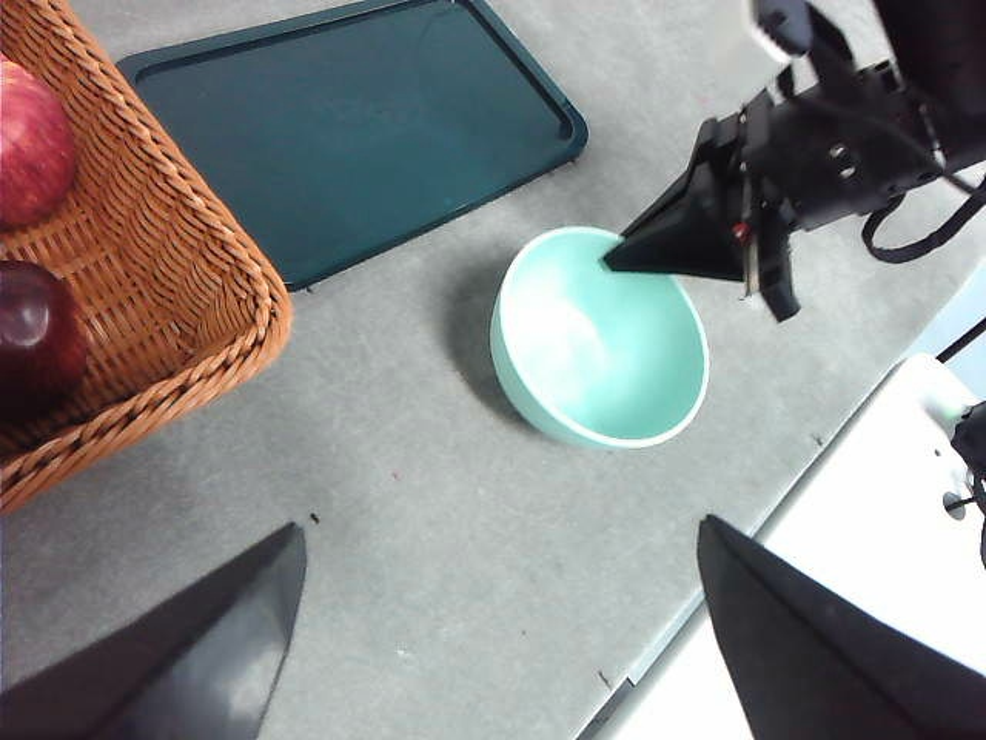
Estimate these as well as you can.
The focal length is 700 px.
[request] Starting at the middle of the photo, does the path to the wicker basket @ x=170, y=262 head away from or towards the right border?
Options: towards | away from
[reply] away from
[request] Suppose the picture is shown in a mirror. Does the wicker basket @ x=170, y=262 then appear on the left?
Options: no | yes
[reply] no
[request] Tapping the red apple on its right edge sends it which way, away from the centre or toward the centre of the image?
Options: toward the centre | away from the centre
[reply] away from the centre
